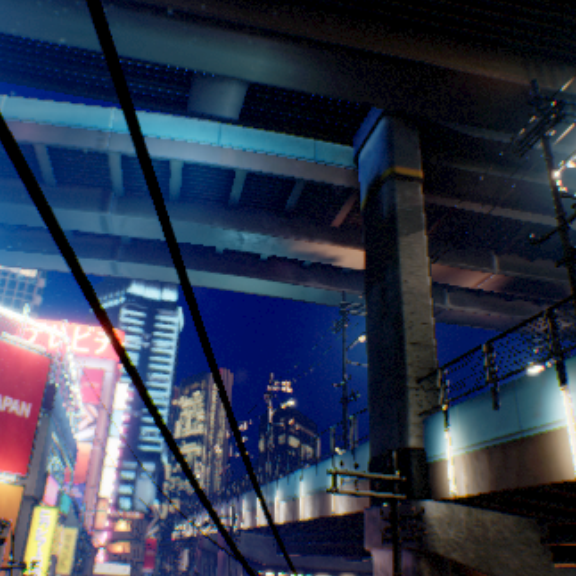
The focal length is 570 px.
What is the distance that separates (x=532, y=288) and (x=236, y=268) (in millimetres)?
17888

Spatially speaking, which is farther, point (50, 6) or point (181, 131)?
point (181, 131)

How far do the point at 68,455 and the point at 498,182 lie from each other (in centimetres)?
2518

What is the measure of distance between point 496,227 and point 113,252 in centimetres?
2232

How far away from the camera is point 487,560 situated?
56.9ft

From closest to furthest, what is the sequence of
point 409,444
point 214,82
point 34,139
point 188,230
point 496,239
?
point 409,444 < point 214,82 < point 34,139 < point 188,230 < point 496,239

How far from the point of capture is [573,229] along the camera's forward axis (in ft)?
107

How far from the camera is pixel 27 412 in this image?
19.8 meters

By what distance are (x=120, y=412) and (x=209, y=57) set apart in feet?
188

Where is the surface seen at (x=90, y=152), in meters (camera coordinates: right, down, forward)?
(-9.90, -6.76, 27.48)

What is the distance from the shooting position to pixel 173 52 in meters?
21.1

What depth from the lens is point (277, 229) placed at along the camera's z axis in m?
31.2

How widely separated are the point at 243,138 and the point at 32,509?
62.9 feet

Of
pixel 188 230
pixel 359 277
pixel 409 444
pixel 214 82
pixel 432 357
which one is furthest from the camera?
pixel 359 277

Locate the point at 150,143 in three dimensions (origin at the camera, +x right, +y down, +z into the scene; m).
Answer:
(-6.82, -7.12, 27.42)

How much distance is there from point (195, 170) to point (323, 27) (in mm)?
10355

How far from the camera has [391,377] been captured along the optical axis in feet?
67.3

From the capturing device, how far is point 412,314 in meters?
21.0

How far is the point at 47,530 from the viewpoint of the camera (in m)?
20.0

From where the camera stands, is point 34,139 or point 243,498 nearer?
point 34,139

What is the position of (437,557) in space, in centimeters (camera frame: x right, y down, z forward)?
(433, 792, 1742)

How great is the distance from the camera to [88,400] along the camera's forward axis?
67.0 m

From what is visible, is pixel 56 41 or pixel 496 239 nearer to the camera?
pixel 56 41
